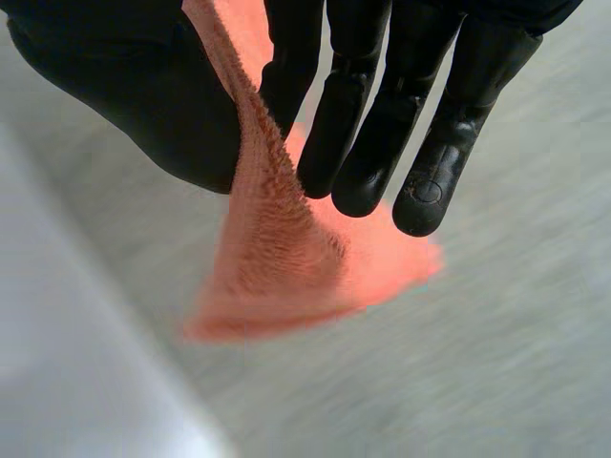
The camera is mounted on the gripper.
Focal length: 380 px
The 3D distance between the spot at pixel (443, 238) and the spot at pixel (555, 240) comes to 19.1 centimeters.
The scene depth at the spot at pixel (443, 238) is 63.9 centimeters.
Measured from the camera, the spot at pixel (116, 359) is 57.2 centimeters away.
From where the picture was taken, the spot at pixel (555, 240) is about 63.6 centimeters away.
The Euclidean distance from the spot at pixel (87, 183) to the spot at pixel (556, 365) measures 86.9 centimeters.
